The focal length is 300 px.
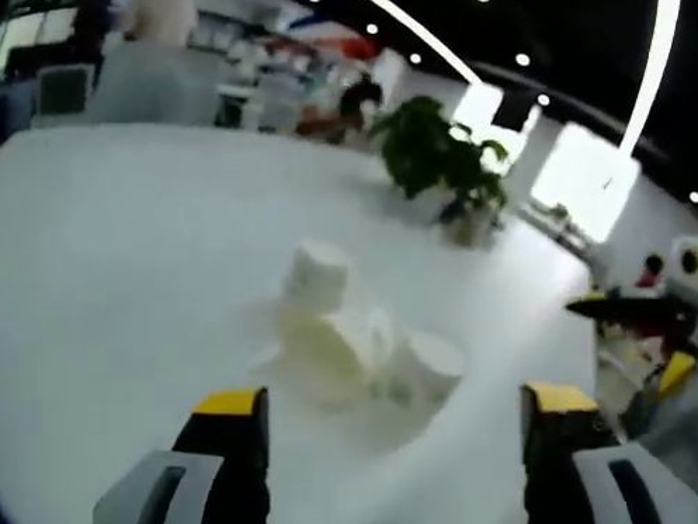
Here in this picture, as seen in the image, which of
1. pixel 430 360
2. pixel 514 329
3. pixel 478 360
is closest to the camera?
pixel 430 360

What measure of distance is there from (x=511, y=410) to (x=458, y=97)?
6.055 m

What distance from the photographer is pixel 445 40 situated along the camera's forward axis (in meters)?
3.908

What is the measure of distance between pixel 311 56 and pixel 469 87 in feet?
10.027

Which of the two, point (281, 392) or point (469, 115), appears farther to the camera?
point (469, 115)

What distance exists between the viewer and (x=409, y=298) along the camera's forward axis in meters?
0.415

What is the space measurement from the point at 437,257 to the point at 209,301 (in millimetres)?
445

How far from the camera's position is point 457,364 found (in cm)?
19.8

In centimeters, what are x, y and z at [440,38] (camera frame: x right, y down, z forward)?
(142.9, -387.5, 392.4)

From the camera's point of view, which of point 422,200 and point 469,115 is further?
point 469,115

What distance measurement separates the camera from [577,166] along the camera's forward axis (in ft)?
12.345

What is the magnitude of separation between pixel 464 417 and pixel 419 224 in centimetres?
54.9

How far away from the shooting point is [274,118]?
229.6cm

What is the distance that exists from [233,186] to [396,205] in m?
0.448

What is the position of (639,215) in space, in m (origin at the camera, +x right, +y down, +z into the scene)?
(4.664, -0.781, 3.074)

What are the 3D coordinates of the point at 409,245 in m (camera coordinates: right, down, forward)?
(0.120, -0.034, 0.587)

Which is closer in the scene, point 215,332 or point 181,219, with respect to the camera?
point 215,332

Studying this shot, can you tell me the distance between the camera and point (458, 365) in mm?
196

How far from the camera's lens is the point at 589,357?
0.441 m

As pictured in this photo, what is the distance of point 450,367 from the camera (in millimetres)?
191

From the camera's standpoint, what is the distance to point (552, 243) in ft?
4.791

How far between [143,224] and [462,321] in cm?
47.3

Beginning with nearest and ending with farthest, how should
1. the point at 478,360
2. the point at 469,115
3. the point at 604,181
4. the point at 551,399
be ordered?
the point at 551,399, the point at 478,360, the point at 604,181, the point at 469,115
